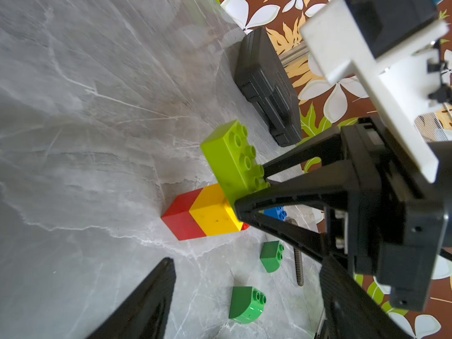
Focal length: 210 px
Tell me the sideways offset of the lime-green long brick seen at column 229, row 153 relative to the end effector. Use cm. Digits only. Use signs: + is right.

-1.1

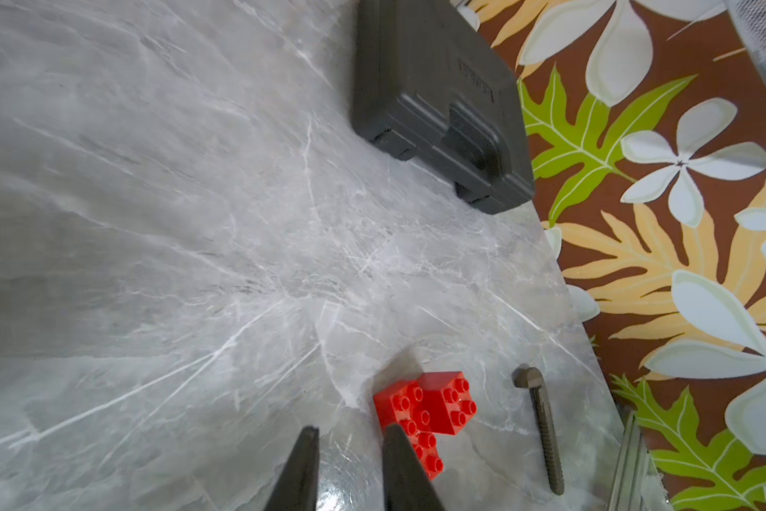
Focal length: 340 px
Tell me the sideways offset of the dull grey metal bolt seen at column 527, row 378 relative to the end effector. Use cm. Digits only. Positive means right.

+19.6

